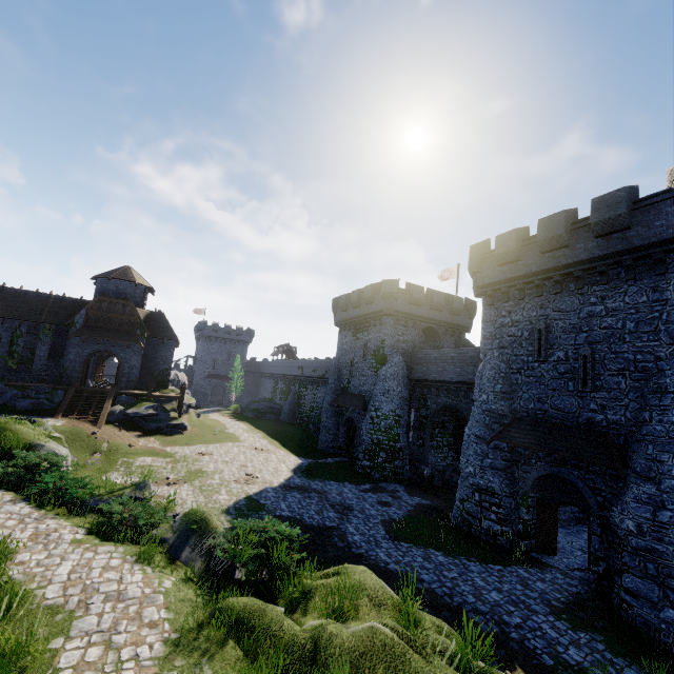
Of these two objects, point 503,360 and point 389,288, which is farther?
point 389,288

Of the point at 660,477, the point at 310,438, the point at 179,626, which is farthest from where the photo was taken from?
the point at 310,438

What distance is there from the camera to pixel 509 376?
62.6 feet

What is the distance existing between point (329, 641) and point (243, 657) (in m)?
1.54

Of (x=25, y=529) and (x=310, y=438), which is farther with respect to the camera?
(x=310, y=438)

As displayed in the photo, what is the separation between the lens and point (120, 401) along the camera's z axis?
3155 centimetres

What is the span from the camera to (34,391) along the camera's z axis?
28.0m

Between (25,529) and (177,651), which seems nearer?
(177,651)

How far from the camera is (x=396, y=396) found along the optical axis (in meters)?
29.1

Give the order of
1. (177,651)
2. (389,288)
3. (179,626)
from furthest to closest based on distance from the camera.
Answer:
(389,288), (179,626), (177,651)

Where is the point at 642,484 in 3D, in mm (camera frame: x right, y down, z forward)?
(11539, 5581, 12711)

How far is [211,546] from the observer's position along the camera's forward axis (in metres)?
9.09

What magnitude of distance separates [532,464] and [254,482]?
16.3 m

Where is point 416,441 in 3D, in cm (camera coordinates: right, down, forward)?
(698, 920, 2959)

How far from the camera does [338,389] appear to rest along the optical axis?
36.5m

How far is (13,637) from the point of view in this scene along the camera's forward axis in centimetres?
587

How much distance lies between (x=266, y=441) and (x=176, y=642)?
3071 cm

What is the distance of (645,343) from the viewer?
1391cm

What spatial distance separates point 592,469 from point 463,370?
11279 mm

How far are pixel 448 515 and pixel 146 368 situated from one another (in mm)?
33732

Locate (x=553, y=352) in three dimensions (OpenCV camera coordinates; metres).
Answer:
(11.00, 0.78, 17.12)

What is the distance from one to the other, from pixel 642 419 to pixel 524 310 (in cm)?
739

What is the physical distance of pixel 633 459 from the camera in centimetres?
1340
